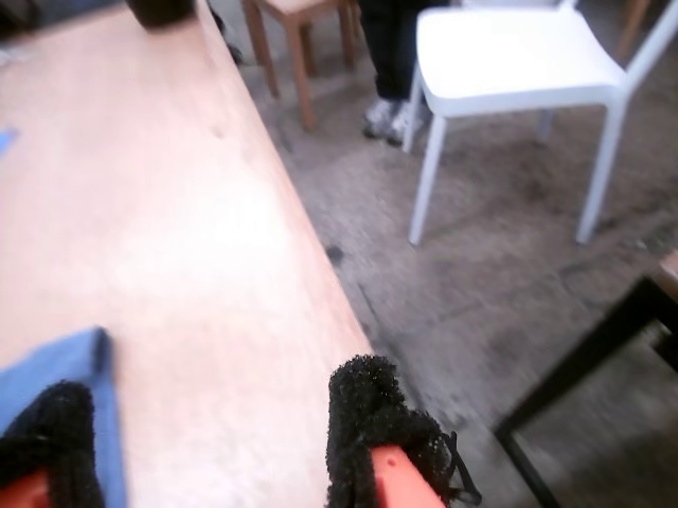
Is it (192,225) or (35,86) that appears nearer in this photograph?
(192,225)

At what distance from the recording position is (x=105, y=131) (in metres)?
0.271

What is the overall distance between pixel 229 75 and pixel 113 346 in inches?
8.61

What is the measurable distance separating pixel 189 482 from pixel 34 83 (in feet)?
1.173

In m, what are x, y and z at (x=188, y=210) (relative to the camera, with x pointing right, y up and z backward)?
(-0.075, 0.027, -0.222)

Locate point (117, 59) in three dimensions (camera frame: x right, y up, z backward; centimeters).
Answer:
(-16.9, 17.1, -31.8)

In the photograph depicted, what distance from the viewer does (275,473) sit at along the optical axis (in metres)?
0.144

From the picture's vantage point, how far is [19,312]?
0.202 m

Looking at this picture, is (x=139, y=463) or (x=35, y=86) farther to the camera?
(x=35, y=86)

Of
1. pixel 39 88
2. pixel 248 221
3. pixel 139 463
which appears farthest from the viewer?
pixel 39 88

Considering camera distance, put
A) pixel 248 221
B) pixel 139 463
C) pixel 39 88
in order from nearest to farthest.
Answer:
pixel 139 463
pixel 248 221
pixel 39 88

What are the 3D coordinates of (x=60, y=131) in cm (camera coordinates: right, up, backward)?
(-19.2, 9.4, -27.8)

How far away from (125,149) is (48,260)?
9.2 centimetres

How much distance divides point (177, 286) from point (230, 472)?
9.5 cm

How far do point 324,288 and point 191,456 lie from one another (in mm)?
94

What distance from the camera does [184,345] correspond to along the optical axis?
177mm

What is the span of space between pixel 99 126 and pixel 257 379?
0.234m

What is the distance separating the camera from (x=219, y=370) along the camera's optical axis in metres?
0.168

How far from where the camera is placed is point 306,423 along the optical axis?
15.1cm

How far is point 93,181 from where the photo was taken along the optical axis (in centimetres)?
24.7

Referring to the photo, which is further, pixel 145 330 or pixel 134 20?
pixel 134 20

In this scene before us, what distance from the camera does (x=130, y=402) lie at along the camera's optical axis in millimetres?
167

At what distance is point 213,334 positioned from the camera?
17.8cm
